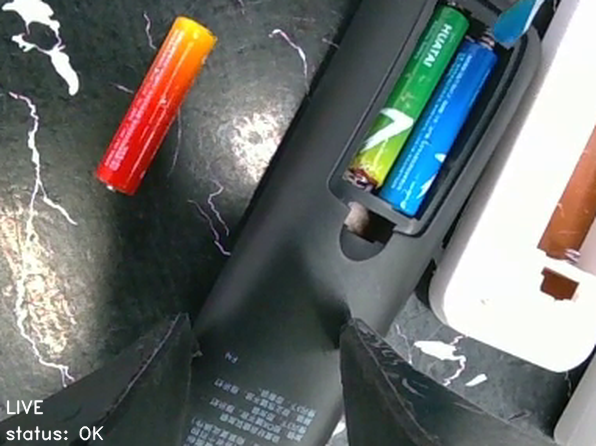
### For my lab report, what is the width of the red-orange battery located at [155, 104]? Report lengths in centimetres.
1.1 cm

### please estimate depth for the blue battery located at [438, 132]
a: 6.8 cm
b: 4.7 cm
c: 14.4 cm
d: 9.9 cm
c

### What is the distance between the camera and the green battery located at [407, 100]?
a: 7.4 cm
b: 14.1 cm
b

